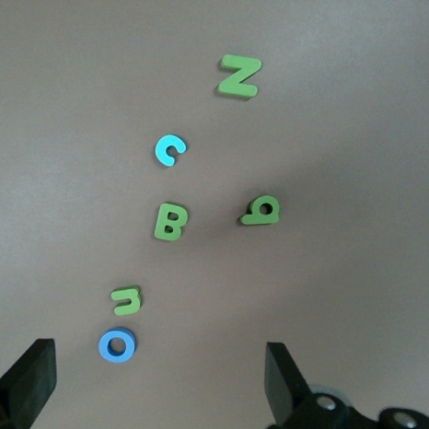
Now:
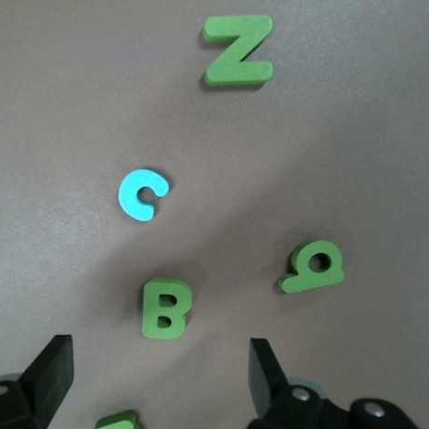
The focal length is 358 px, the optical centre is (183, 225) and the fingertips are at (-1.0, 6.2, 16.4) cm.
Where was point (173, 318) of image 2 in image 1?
[174, 228]
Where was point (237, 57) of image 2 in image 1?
[238, 80]
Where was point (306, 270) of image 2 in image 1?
[257, 212]
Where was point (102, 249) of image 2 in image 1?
[138, 180]
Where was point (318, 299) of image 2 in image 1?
[261, 231]
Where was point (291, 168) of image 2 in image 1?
[259, 150]
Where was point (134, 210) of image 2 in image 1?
[163, 158]
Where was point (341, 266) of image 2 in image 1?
[278, 213]
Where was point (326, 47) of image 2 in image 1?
[290, 83]
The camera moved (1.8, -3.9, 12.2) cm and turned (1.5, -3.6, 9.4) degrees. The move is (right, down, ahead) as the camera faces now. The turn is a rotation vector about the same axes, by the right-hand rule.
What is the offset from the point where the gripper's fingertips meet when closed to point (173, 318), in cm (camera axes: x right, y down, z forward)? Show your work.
In image 1: (174, 228)
Lens distortion: small
Without the rotation = (174, 228) rotated by (-1.5, 3.6, -9.4) degrees = (198, 237)
Disparity in y = 237 − 318 = -81 px
Pixels from centre = 237 − 225 = 12 px
Depth = (focal length × move down − pixels from centre × move ahead) ÷ disparity = (358 × (-3.9) − 12 × 12.2) ÷ (-81) = (-1396.2 − 146.4) ÷ (-81) = -1542.6 ÷ (-81) = 19.0 cm
Right of the camera = (x − centre x) × depth ÷ focal length = (173 − 183) × 19.0 ÷ 358 = -0.5 cm
Down from the camera = (y − centre y) × depth ÷ focal length = (318 − 225) × 19.0 ÷ 358 = 4.9 cm
From the fingertips = (right, down, depth) − fingertips = (-0.5, 4.9, 19.0) − (-1.0, 6.2, 16.4) = (0.5, -1.3, 2.6) cm
Between the fingers? no
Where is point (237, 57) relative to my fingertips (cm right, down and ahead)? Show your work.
In image 1: (238, 80)
Lens distortion: small, but there's too little parallax to triangulate reliably
Depth ≈ 16.8 cm
Right of the camera = (x − centre x) × depth ÷ focal length = (237 − 183) × 16.8 ÷ 358 = 2.5 cm
Down from the camera = (y − centre y) × depth ÷ focal length = (57 − 225) × 16.8 ÷ 358 = -7.9 cm
From the fingertips = (right, down, depth) − fingertips = (2.5, -7.9, 16.8) − (-1.0, 6.2, 16.4) = (3.5, -14.1, 0.4) cm
Between the fingers? no
